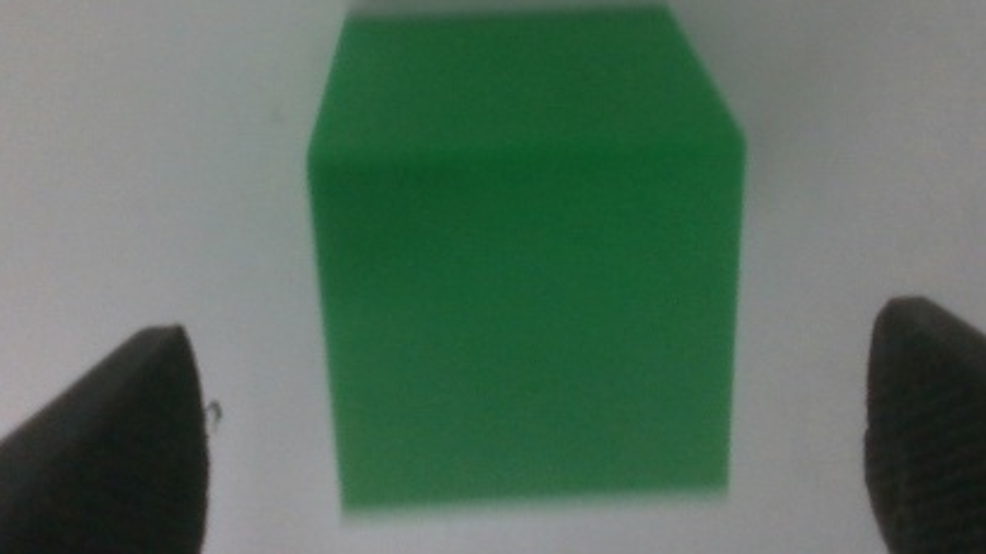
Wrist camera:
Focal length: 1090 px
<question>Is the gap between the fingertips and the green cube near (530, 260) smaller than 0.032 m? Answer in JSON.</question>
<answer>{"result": true}</answer>
